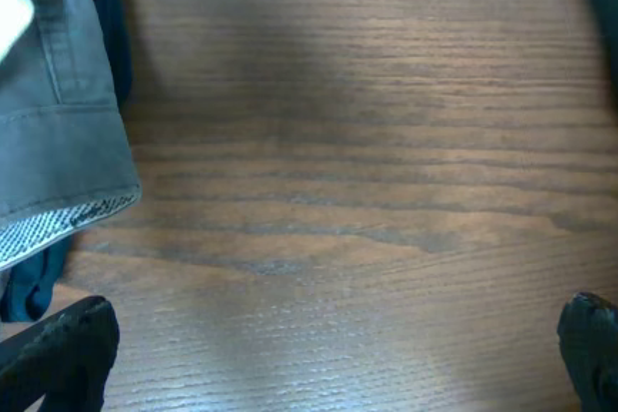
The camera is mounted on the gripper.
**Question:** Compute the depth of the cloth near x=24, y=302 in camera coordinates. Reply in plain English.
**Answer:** Along the camera's viewing axis, the cloth near x=24, y=302 is 175 mm out.

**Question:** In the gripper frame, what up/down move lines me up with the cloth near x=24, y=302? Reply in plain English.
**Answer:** The gripper's vertical error to the cloth near x=24, y=302, expressed in its own frame, is 55 mm down.

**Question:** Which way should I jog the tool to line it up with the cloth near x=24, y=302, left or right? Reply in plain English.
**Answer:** Horizontally, the cloth near x=24, y=302 is offset from the gripper to the left.

